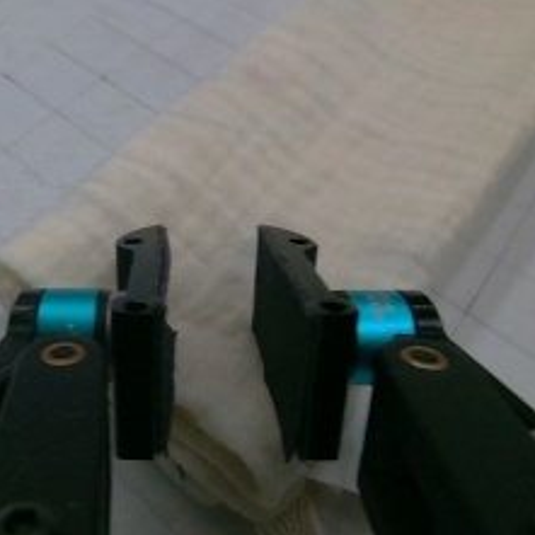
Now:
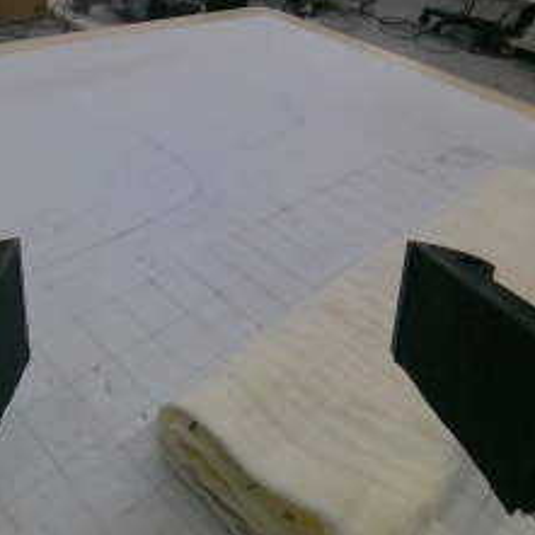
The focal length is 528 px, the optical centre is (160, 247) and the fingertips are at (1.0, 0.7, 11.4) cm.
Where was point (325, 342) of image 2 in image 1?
[242, 132]
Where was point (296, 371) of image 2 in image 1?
[196, 186]
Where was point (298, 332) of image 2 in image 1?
[204, 118]
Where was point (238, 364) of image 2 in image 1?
[113, 180]
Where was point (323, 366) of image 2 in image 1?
[234, 174]
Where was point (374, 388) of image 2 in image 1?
[302, 203]
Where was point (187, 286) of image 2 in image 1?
[59, 74]
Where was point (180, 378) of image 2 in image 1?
[43, 204]
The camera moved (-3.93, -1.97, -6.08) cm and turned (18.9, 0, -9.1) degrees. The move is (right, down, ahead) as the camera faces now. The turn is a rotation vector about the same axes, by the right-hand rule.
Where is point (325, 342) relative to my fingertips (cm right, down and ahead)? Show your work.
Match in image 1: (242, 132)
Lens distortion: small
With the camera's turn undone = (242, 132) rotated by (-18.9, 0, 9.1) degrees = (244, 322)
Shift in x = 244 − 325 = -81 px
Pixels from centre = 244 − 160 = 84 px
Depth = (focal length × move right − pixels from centre × move ahead) ÷ shift = (528 × (-3.93) − 84 × (-6.08)) ÷ (-81) = (-2075.04 − (-510.72)) ÷ (-81) = -1564.32 ÷ (-81) = 19.3 cm
Right of the camera = (x − centre x) × depth ÷ focal length = (325 − 160) × 19.3 ÷ 528 = 6.0 cm
Down from the camera = (y − centre y) × depth ÷ focal length = (342 − 247) × 19.3 ÷ 528 = 3.5 cm
From the fingertips = (right, down, depth) − fingertips = (6.0, 3.5, 19.3) − (1.0, 0.7, 11.4) = (5.0, 2.8, 7.9) cm
Would closing now pinch that exact spot? no
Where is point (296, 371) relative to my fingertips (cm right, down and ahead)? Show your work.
Match in image 1: (196, 186)
Lens distortion: small
With the camera's turn undone = (196, 186) rotated by (-18.9, 0, 9.1) degrees = (192, 368)
Shift in x = 192 − 296 = -104 px
Pixels from centre = 192 − 160 = 32 px
Depth = (focal length × move right − pixels from centre × move ahead) ÷ shift = (528 × (-3.93) − 32 × (-6.08)) ÷ (-104) = (-2075.04 − (-194.56)) ÷ (-104) = -1880.48 ÷ (-104) = 18.1 cm
Right of the camera = (x − centre x) × depth ÷ focal length = (296 − 160) × 18.1 ÷ 528 = 4.7 cm
Down from the camera = (y − centre y) × depth ÷ focal length = (371 − 247) × 18.1 ÷ 528 = 4.3 cm
From the fingertips = (right, down, depth) − fingertips = (4.7, 4.3, 18.1) − (1.0, 0.7, 11.4) = (3.7, 3.6, 6.7) cm
Would closing now pinch that exact spot? no
